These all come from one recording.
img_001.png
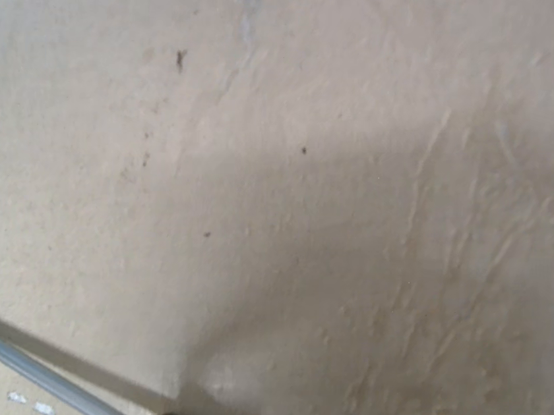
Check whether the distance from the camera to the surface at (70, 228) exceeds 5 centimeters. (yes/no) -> Yes.
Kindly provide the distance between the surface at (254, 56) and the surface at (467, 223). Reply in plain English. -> Around 6.0 centimeters.
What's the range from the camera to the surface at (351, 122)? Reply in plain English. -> Its depth is about 10.4 centimeters.
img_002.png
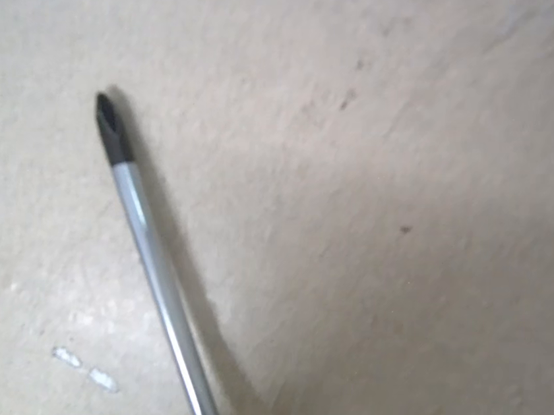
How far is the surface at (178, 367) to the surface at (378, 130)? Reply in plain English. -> approx 5.8 centimeters
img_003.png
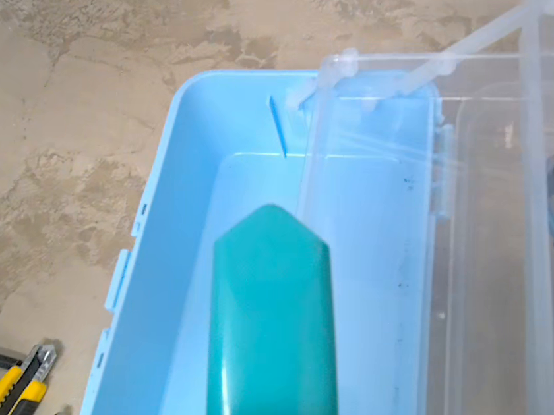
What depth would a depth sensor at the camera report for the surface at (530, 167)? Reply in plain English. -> 16.4 centimeters.
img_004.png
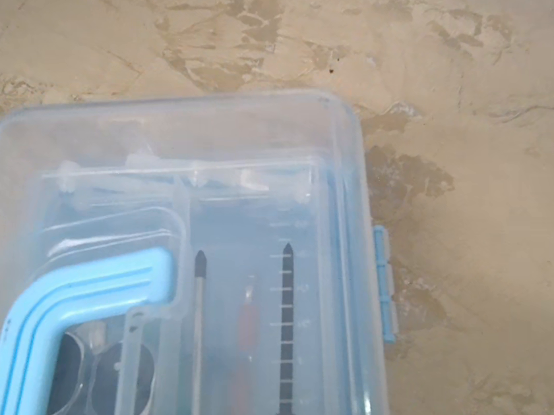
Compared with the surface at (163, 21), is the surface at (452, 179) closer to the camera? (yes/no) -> Yes.
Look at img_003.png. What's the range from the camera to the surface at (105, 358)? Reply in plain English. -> Its depth is about 21.1 centimeters.
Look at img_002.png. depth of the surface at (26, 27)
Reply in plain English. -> Roughly 8.8 centimeters.
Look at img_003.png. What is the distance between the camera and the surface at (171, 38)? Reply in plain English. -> Somewhere near 42.8 centimeters.
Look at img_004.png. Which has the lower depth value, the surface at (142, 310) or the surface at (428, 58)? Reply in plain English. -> The surface at (142, 310), I think.
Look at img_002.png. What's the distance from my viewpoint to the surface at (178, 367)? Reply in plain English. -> That's 8.8 centimeters.
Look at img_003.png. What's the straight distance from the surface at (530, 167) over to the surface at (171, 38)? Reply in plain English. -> roughly 34.9 centimeters
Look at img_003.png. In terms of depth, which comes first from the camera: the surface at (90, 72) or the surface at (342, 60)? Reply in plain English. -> It's the surface at (342, 60).
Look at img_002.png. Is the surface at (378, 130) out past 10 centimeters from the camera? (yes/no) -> No.
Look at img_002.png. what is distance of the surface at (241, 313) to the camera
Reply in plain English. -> Its depth is about 8.8 centimeters.
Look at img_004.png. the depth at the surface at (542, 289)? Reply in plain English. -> Somewhere near 25.4 centimeters.
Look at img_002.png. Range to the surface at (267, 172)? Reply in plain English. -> Approximately 8.4 centimeters.
